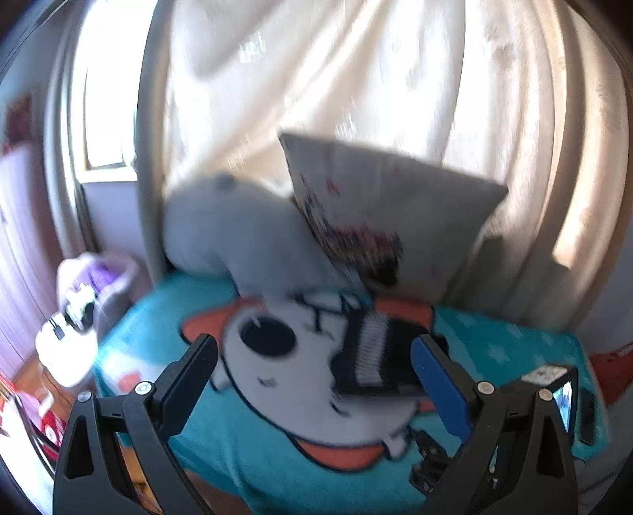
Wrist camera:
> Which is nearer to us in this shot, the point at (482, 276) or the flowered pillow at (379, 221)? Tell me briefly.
The flowered pillow at (379, 221) is closest.
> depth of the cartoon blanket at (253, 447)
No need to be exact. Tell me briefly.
Depth: 25 cm.
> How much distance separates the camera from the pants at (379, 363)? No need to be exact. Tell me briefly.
32 cm.
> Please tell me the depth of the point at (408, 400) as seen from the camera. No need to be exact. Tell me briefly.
That's 32 cm.
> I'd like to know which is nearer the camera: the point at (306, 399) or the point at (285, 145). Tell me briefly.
The point at (306, 399) is nearer.
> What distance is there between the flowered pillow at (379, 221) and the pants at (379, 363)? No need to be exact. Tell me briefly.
approx 21 cm
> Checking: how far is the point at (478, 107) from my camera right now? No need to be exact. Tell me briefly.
It's roughly 31 cm from the lens.
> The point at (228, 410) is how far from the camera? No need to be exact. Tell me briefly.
That's 28 cm.
